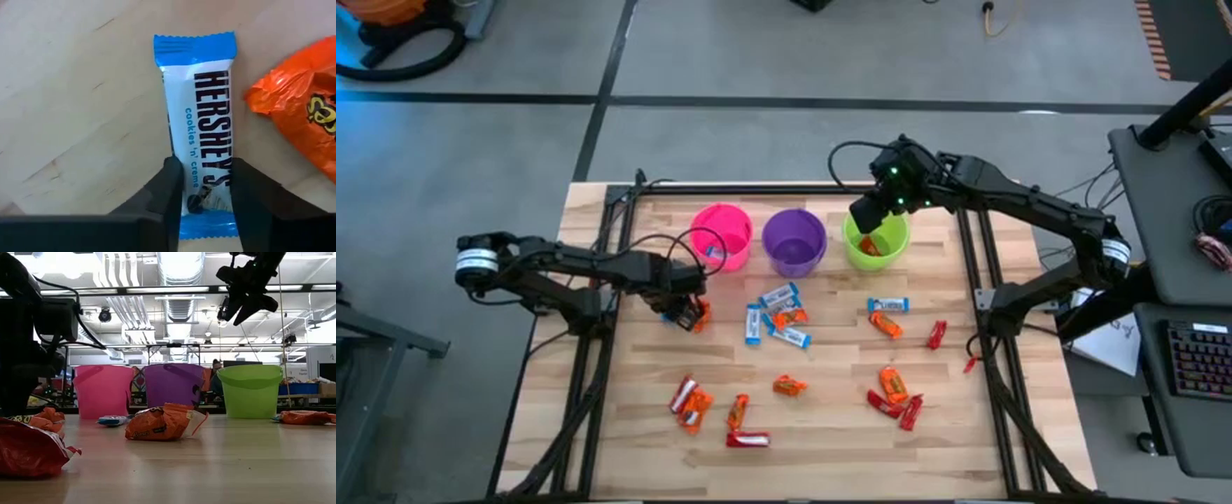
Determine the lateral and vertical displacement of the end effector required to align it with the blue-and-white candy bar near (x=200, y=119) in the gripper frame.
left: 4mm / up: 28mm
